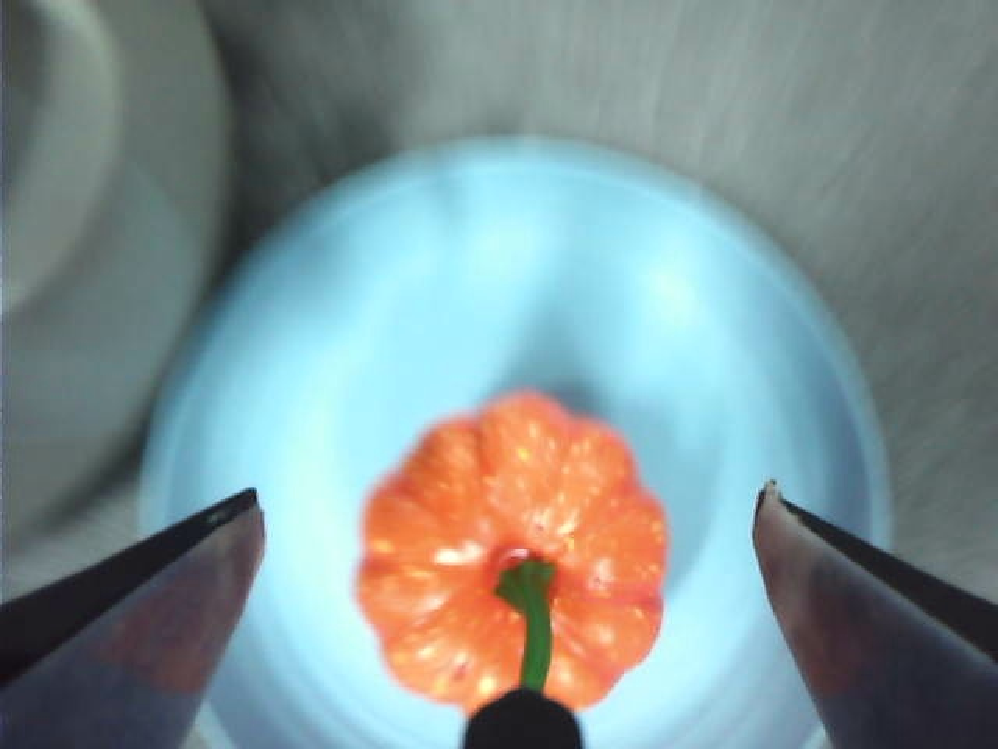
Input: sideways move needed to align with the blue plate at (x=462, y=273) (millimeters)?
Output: 15 left
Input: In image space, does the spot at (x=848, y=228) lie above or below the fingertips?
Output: above
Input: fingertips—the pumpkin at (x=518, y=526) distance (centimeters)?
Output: 2.6
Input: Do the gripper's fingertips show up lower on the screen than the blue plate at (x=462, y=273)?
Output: yes
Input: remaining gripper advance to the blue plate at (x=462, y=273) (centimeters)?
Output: 10.5
